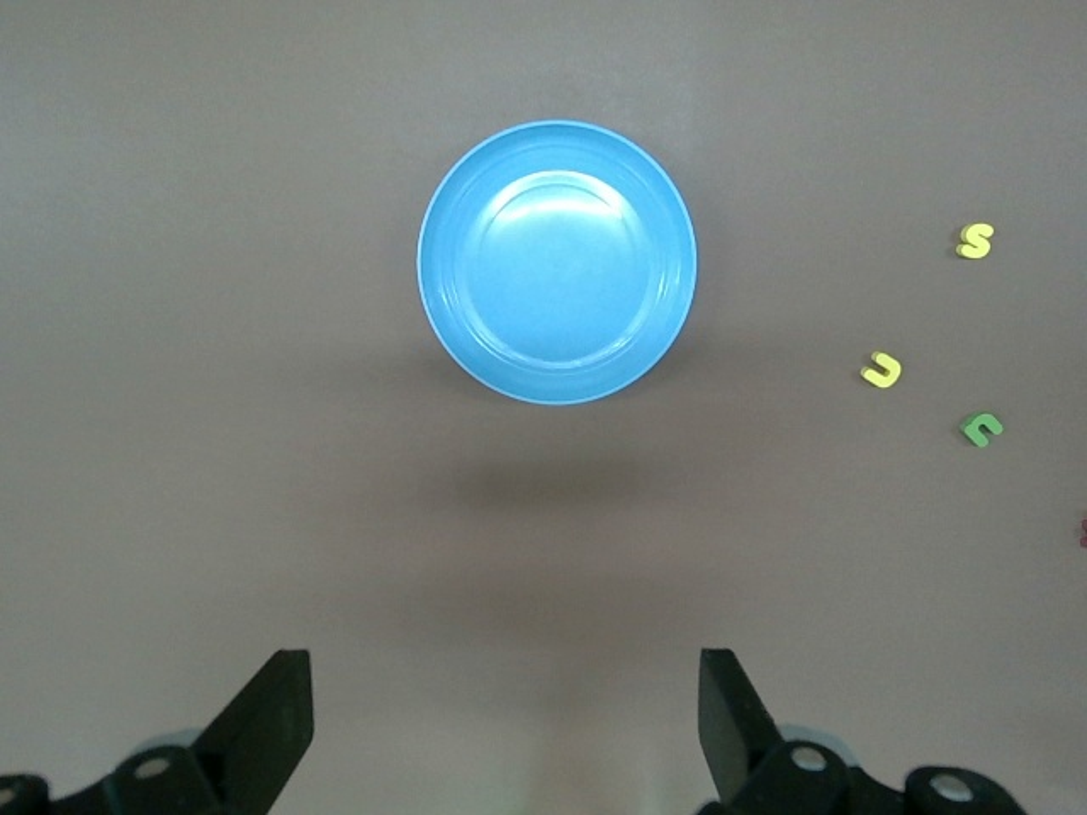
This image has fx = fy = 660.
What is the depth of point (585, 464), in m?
0.53
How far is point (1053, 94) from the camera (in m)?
0.45
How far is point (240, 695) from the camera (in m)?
0.13
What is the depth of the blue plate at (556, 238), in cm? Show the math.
Real span ~ 19.7 cm
Edge pixels: (557, 121), (557, 403)
Apparent span = 403 - 121 = 282 px
Depth = focal length * real span / apparent span = 660 * 19.7 / 282 = 46.1 cm
